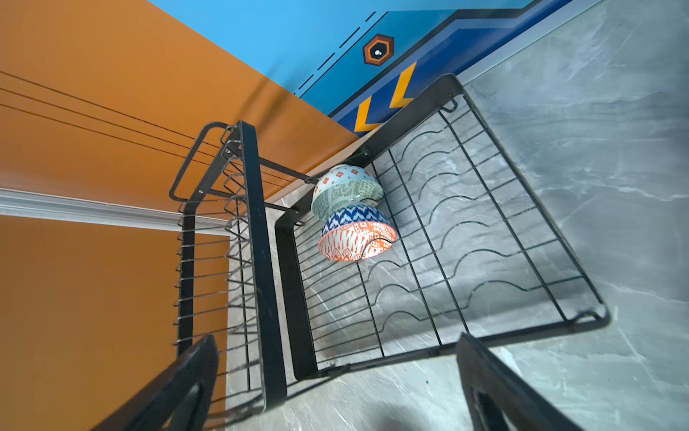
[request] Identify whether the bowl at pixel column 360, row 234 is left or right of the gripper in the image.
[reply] right
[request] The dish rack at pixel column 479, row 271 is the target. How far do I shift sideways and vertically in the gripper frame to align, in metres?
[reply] 0.183 m to the right and 0.115 m down
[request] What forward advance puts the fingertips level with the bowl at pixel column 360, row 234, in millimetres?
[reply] approx. 241 mm
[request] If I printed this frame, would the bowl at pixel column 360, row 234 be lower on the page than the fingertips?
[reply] no
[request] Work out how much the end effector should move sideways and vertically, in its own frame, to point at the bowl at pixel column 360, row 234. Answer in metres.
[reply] 0.039 m to the right and 0.104 m down
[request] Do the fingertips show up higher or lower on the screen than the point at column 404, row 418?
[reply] higher
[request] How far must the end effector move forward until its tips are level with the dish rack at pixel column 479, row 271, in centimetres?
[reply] approx. 17.5 cm
